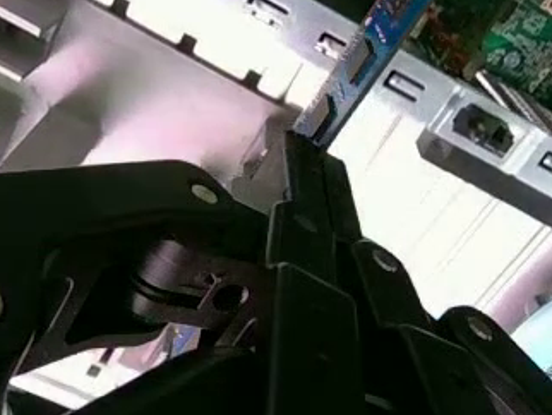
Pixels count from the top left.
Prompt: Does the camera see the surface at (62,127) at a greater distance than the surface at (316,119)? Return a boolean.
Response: True

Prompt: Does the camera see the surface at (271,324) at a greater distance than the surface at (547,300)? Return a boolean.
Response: False

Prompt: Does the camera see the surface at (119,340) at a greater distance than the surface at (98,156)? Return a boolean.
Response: False

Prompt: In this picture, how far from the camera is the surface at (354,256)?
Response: Approximately 12.6cm.

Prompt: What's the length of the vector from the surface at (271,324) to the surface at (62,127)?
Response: Approximately 30.3cm.

